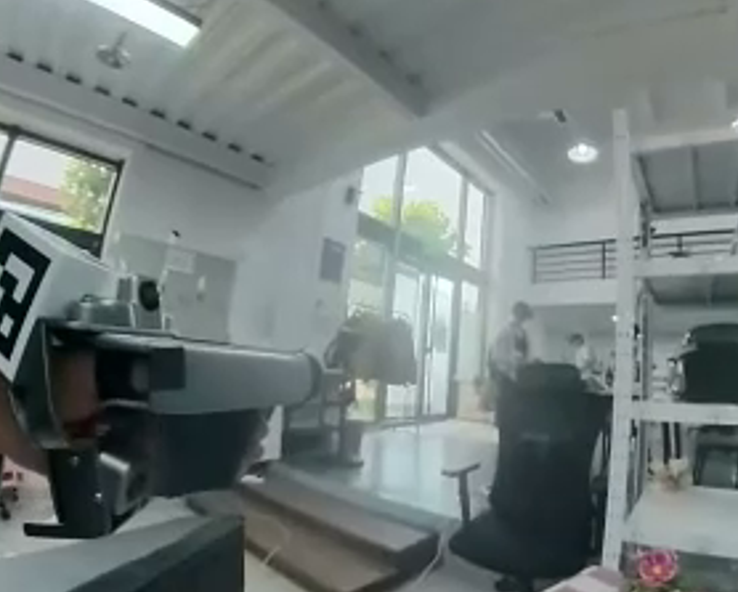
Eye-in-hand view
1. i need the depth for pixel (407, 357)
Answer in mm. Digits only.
4678
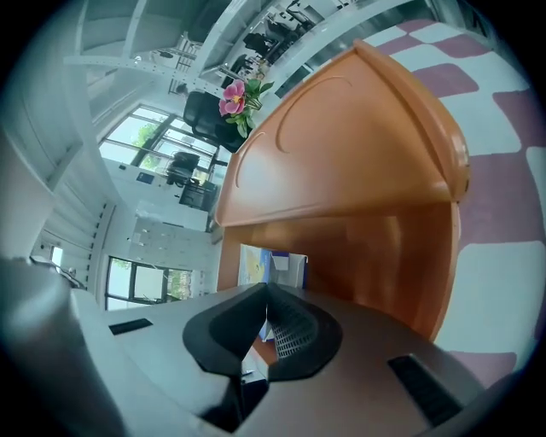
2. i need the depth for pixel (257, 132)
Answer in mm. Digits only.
170
